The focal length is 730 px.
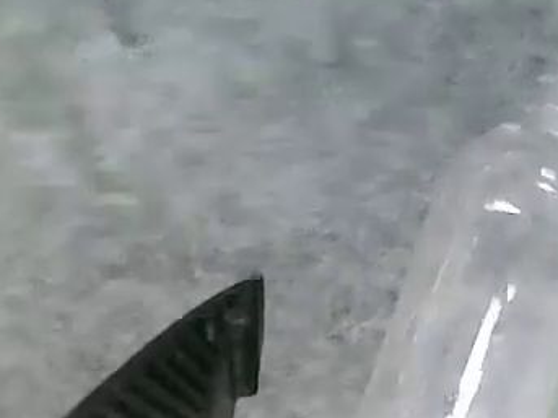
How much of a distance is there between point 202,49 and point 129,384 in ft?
0.277

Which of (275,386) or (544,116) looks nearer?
(544,116)

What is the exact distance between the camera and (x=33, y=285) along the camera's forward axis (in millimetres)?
186

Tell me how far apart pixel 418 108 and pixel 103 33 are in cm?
7.2

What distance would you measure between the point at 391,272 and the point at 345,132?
0.038 m

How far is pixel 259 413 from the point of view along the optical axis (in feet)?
0.656

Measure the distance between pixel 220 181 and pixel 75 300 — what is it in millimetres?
47

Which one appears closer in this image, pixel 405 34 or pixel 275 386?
pixel 405 34

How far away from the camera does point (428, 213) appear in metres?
0.178

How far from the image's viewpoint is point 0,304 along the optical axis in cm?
18.8

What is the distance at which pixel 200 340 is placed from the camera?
116 millimetres

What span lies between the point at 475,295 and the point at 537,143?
0.040 m

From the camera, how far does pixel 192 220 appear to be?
0.179 meters

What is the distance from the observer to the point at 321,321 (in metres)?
0.189

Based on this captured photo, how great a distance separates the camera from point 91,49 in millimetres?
166

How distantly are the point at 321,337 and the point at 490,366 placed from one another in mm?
44

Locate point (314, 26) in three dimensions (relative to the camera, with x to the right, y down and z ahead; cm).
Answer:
(0.8, -4.1, 16.2)

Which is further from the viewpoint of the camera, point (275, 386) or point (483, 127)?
point (275, 386)

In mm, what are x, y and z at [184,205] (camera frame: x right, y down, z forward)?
(-22, -1, 178)

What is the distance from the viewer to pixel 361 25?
0.162 m

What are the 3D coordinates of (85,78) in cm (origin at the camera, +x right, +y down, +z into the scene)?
(-4.3, -2.9, 16.8)
